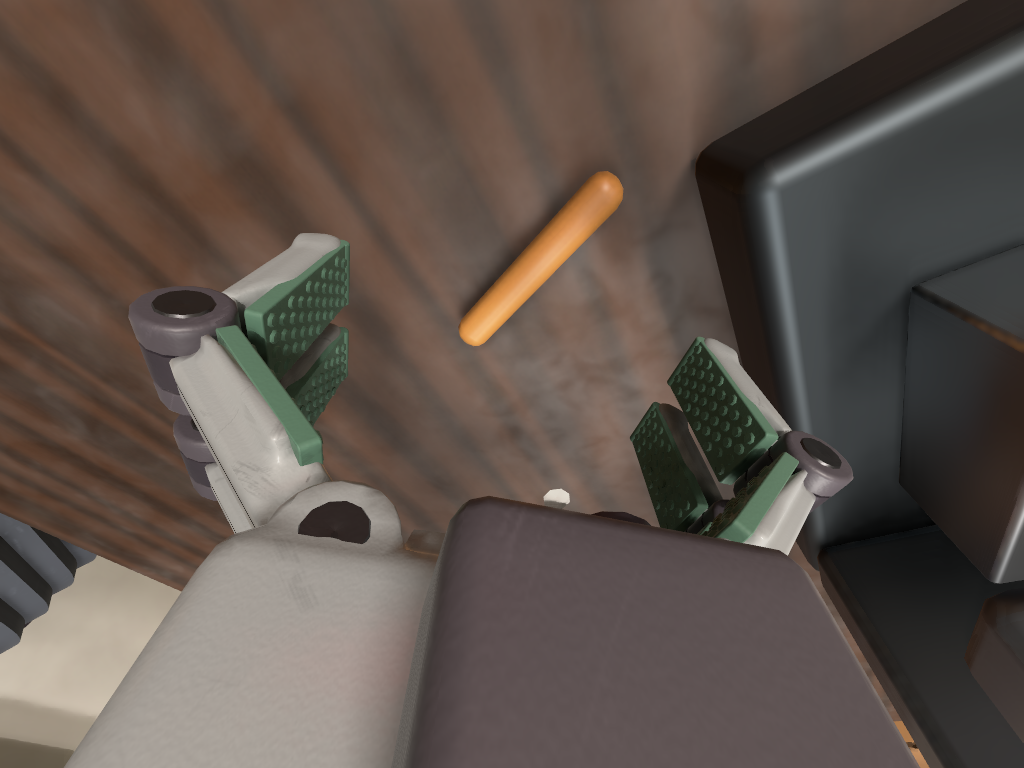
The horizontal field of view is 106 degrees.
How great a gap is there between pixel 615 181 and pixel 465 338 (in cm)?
10.4

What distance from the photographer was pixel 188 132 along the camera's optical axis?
0.170m

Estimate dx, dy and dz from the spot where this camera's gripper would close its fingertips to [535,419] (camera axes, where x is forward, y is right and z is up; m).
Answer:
(0.134, 0.016, -0.035)

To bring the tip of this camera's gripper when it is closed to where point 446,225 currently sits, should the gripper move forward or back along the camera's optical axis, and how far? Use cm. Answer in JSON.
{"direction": "forward", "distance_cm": 5.5}

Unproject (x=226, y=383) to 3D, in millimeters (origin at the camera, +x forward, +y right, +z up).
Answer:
(64, -47, 0)

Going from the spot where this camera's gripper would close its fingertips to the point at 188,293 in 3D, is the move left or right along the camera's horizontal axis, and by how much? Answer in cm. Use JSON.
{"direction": "left", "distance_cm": 6.2}

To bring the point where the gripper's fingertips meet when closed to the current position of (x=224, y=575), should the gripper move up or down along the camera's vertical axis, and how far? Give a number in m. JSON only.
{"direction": "down", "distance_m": 0.029}

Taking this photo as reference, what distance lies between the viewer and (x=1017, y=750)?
16.4 cm

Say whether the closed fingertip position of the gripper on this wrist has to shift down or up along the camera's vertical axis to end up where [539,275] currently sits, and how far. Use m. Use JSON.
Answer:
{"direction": "up", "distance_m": 0.043}

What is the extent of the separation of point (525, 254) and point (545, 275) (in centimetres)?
1.4

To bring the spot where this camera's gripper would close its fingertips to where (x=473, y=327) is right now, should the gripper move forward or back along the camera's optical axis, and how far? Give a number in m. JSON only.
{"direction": "forward", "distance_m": 0.071}

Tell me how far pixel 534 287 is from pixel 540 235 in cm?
2.4

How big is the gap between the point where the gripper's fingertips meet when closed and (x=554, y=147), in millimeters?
101

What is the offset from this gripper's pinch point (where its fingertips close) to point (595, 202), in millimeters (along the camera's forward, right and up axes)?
(31, 35, 68)

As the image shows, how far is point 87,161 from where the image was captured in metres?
0.178

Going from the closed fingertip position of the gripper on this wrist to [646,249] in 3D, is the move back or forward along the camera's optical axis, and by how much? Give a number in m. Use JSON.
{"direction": "forward", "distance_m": 0.060}

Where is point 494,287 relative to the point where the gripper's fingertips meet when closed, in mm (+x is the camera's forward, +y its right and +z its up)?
(62, -10, 39)

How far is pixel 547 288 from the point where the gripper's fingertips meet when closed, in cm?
8.7

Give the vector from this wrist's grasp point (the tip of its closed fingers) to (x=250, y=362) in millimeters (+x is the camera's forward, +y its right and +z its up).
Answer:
(-70, -45, -6)

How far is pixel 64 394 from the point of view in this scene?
268mm
